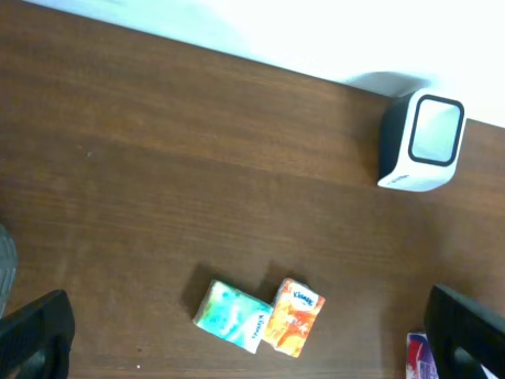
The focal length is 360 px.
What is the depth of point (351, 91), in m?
0.529
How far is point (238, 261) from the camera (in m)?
0.436
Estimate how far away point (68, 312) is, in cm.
9.7
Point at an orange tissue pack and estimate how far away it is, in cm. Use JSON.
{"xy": [298, 302], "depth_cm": 41.6}
